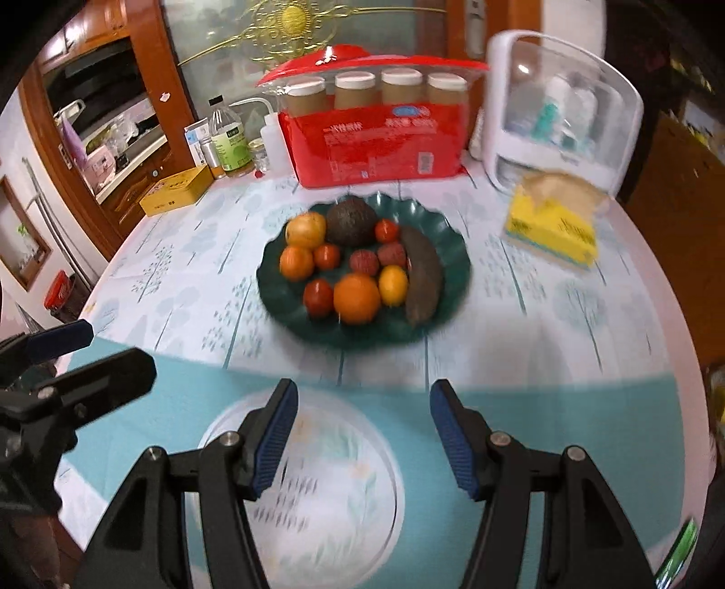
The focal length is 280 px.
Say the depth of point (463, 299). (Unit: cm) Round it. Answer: I'd estimate 29 cm.
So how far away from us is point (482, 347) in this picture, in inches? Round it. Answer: The depth is 10 in.
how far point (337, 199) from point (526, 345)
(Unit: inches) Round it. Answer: Roughly 14 in.
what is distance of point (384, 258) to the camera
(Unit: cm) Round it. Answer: The depth is 29 cm.
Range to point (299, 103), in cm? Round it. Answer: Around 30 cm.
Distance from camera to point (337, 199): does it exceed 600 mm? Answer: Nope
